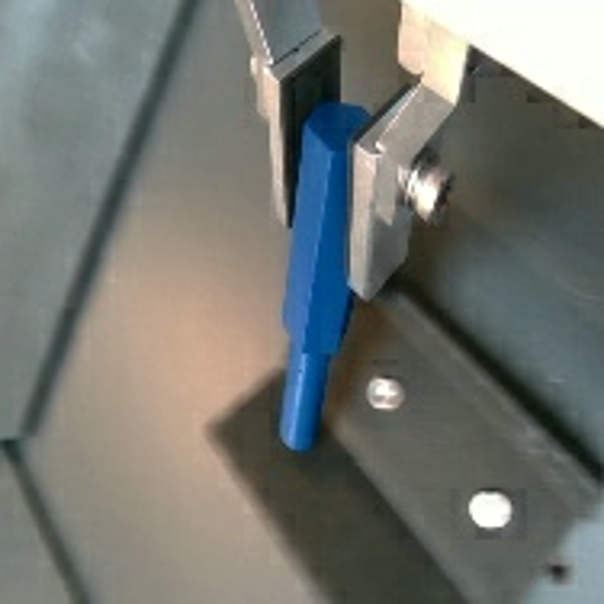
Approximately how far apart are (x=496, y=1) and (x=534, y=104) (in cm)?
13.4

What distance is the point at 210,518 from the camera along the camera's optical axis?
253mm

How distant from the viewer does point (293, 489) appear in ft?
0.641

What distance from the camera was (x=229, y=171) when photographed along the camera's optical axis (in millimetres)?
264

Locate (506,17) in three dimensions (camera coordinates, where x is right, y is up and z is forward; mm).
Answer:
(28, 29, 69)

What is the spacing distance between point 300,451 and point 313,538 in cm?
2.8

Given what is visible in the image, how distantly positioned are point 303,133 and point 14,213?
0.238 m

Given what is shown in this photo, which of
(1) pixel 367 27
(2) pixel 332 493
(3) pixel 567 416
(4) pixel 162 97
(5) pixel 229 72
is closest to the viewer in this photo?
(3) pixel 567 416

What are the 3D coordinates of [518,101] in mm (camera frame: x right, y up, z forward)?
(82, 57, 189)

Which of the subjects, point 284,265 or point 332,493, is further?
point 284,265

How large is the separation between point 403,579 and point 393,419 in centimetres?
4.5

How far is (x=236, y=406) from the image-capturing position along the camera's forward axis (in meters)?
0.215

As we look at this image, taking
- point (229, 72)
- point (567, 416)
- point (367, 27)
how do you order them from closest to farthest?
point (567, 416) → point (367, 27) → point (229, 72)

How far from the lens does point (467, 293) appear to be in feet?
0.636

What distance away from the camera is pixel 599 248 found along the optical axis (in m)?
0.171

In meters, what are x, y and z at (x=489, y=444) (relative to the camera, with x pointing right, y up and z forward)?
(0.068, -0.039, 0.178)

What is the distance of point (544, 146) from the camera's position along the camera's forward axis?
0.183m

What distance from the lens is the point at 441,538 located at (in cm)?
18.4

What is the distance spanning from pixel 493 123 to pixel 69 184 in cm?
23.7

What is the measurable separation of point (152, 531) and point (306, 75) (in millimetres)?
216

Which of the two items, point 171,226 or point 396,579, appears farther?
point 171,226

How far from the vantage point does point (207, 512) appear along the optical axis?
255 millimetres

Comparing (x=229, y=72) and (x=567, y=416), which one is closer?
(x=567, y=416)
